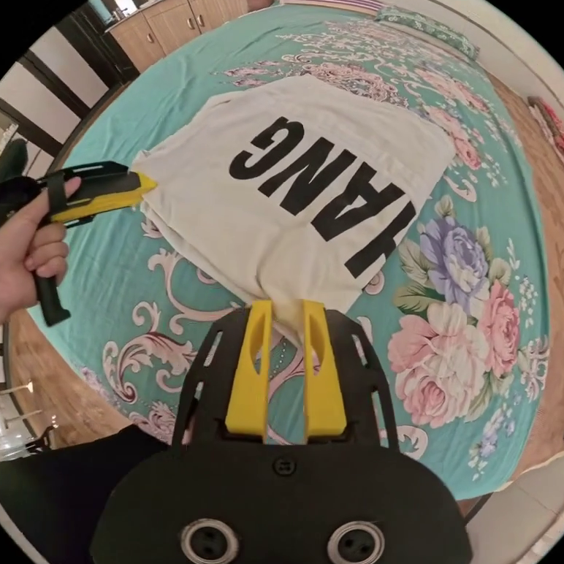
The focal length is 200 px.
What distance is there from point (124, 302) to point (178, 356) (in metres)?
0.101

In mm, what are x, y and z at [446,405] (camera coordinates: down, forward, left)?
(138, 165, -197)

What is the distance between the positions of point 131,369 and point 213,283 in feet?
0.471

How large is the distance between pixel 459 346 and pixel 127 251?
430 millimetres

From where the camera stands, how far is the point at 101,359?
0.616 ft

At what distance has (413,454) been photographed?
0.152m

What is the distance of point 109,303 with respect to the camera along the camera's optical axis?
205 mm

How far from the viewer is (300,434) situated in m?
0.164

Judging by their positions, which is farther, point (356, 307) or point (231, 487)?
point (356, 307)

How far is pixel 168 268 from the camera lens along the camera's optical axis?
0.212m

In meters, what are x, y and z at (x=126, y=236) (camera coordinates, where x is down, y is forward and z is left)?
(-0.067, 0.226, 0.207)

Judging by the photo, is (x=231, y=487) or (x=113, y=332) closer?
(x=231, y=487)

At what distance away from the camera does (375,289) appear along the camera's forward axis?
205 mm

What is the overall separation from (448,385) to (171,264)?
1.157ft

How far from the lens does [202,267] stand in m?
0.202

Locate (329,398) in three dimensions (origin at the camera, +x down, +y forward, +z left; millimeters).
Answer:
(41, 64, -17)

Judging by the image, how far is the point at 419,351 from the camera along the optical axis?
0.185m

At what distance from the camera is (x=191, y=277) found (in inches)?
8.22

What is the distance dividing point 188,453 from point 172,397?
7.00 inches

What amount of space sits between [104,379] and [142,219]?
0.213 meters

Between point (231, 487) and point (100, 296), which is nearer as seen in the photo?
point (231, 487)
